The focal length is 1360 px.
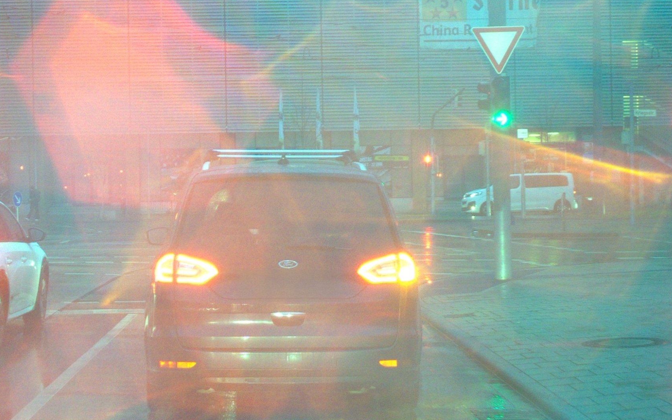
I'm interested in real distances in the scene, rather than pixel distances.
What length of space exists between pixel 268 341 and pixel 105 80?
69.1 meters

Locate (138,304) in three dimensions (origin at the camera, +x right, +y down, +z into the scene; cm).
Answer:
(-120, 57, 827)

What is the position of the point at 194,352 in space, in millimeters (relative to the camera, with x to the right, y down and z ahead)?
(-853, 856, 8219)

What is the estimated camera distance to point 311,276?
8219mm

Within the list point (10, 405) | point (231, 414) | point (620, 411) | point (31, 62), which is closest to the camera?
point (231, 414)

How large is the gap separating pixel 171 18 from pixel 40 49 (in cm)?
747

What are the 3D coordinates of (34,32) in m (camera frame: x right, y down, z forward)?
(-16.79, -9.83, 75.70)

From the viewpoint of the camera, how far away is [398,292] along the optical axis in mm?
8349

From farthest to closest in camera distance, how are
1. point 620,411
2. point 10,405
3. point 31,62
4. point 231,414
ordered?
point 31,62 > point 10,405 > point 620,411 > point 231,414

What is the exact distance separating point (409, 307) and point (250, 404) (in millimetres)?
1135

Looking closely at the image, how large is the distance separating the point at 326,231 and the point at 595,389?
9.75ft

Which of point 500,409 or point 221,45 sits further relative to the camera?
point 221,45

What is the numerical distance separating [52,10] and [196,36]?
26.9 feet

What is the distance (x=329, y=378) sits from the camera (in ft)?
26.8

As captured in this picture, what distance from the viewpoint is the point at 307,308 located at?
26.9 feet

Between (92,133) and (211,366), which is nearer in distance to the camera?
(211,366)

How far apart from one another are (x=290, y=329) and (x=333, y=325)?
0.32 m

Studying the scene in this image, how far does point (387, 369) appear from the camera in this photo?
827cm

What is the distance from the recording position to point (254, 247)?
825 cm

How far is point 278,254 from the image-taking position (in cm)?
826

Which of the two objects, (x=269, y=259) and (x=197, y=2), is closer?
(x=269, y=259)

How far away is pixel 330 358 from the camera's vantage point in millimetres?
8253

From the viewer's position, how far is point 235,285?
8.27 m
